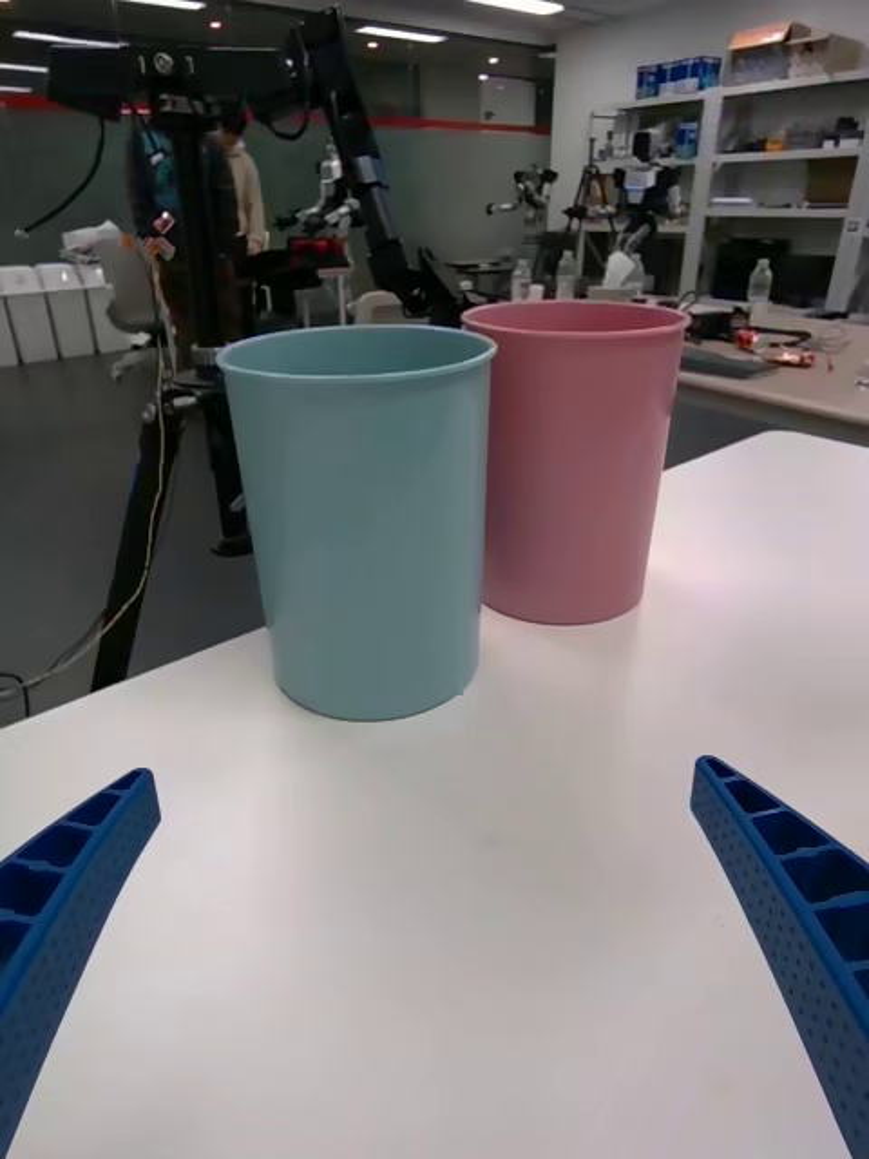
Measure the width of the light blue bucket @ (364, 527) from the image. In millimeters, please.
145
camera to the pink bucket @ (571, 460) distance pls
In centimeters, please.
49.2
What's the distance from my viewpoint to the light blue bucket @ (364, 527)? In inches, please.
15.5
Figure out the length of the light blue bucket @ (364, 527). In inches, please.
10.6
